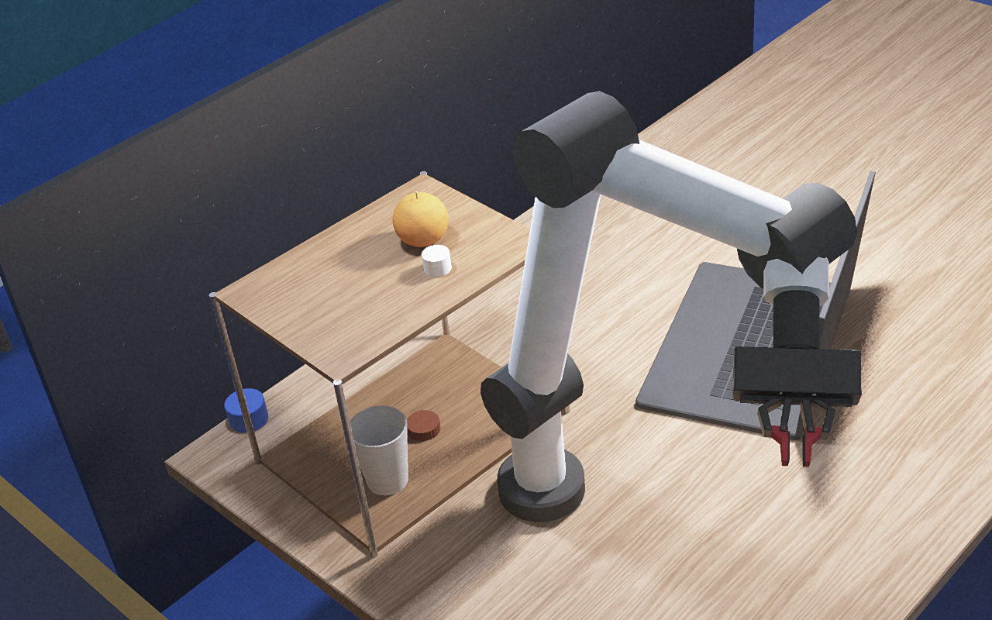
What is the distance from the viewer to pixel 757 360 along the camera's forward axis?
4.754ft

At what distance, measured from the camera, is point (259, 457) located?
1.960 metres

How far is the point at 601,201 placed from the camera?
240.5cm

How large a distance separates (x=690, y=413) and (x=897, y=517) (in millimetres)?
321

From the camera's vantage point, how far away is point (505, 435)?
1.956 meters

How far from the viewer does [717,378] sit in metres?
2.004

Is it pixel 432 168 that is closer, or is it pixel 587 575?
pixel 587 575

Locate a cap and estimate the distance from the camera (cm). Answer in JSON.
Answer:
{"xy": [423, 425], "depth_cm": 196.3}

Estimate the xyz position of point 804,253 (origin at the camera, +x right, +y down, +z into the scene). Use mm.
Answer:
(326, -59, 1458)

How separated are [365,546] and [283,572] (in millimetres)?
841

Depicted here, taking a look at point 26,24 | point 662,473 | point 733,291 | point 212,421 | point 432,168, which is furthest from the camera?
point 26,24

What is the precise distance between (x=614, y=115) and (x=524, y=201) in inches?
58.46

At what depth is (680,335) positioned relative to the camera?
2.086m

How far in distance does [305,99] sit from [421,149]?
32.4 centimetres

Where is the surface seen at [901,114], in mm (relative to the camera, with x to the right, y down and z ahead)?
(748, -361, 2540)

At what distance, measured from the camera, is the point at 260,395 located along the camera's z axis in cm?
202.7

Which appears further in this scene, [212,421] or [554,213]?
[212,421]

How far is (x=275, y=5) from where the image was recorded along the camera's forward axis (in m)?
4.539
